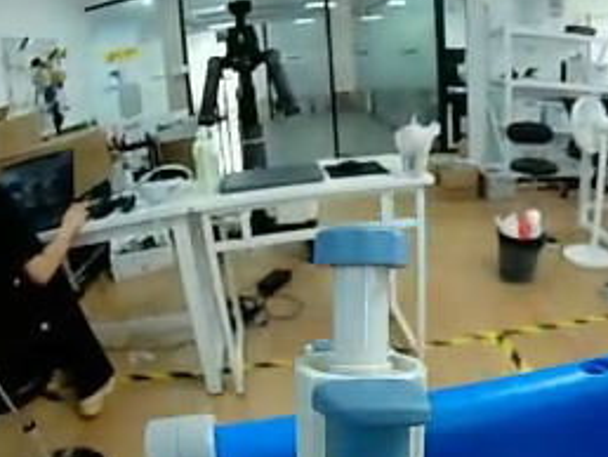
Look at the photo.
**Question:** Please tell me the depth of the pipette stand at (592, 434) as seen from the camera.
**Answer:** about 0.5 ft

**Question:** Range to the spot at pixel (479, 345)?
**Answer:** about 6.5 ft

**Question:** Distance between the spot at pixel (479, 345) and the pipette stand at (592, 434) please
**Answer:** about 6.5 ft

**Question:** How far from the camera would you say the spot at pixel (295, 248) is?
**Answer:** about 10.7 ft

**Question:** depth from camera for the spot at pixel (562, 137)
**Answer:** about 12.8 ft

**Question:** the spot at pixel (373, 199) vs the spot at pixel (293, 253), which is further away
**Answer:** the spot at pixel (373, 199)

